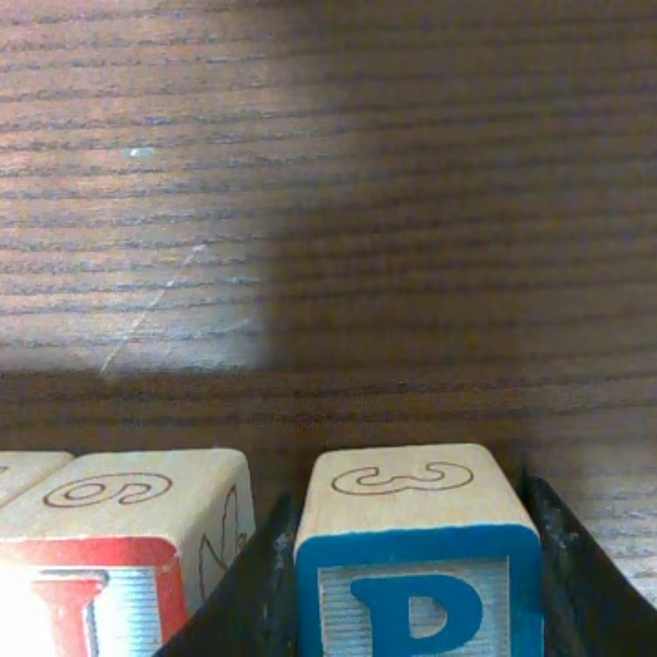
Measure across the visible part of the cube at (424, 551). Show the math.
Actual span ≈ 3.0 cm
Endpoints: (296, 551), (539, 551)
Span in pixels = 539 − 296 = 243 px
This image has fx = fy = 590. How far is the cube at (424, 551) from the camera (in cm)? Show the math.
Distance = focal length × actual span ÷ span in pixels = 590 × 3.0 ÷ 243 = 7.3 cm
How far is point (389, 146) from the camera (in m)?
0.09
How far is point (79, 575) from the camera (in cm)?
7.2
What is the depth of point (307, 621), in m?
0.06
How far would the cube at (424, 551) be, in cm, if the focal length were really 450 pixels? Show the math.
Distance = focal length × actual span ÷ span in pixels = 450 × 3.0 ÷ 243 = 5.6 cm
